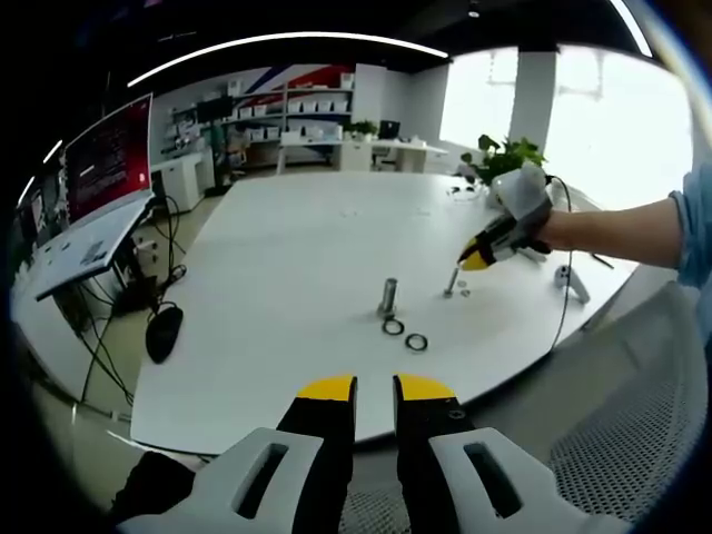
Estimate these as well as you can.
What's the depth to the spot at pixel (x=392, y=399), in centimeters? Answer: The spot at pixel (x=392, y=399) sits about 26.0 cm away.
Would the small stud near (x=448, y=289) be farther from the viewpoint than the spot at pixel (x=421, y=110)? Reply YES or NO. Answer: NO
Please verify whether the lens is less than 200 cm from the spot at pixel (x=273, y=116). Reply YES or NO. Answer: NO
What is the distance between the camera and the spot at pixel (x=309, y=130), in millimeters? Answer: 4708 mm or so.
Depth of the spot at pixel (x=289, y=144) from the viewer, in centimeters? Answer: Close to 254.2 cm.
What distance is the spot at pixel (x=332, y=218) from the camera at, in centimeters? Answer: About 67.1 cm from the camera.
